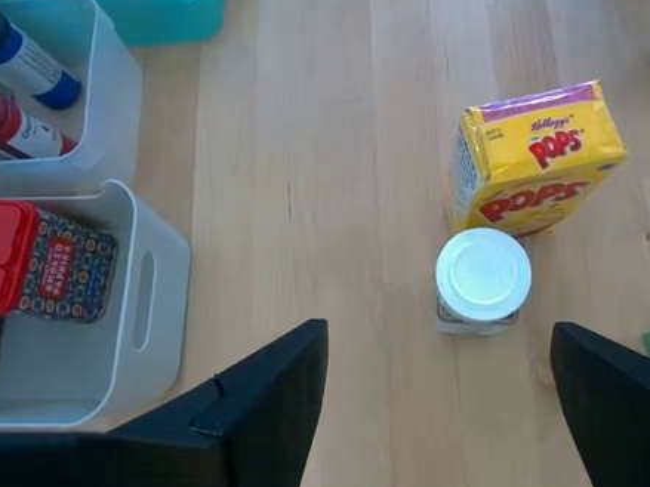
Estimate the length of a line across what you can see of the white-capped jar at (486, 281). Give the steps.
Real size ≈ 4.4 cm
Opposite edges: (436, 281), (530, 281)
Size in the image = 530 − 436 = 94 px
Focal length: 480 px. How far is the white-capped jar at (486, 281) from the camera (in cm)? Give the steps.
Distance = focal length × real size / size in the image = 480 × 4.4 / 94 = 22.5 cm
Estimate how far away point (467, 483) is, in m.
0.303
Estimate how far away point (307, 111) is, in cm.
37.1
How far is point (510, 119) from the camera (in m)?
0.221
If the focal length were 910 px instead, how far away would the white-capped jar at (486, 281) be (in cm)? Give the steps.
Distance = focal length × real size / size in the image = 910 × 4.4 / 94 = 42.6 cm
